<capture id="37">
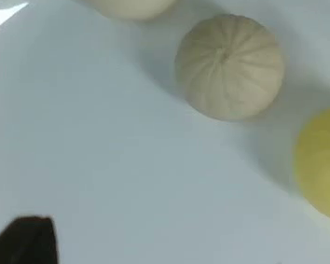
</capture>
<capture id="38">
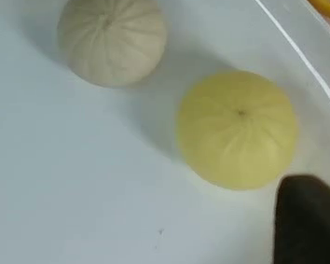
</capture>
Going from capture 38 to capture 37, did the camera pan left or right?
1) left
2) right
1
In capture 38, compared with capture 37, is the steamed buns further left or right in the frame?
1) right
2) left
2
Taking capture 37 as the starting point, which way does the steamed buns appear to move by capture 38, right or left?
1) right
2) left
2
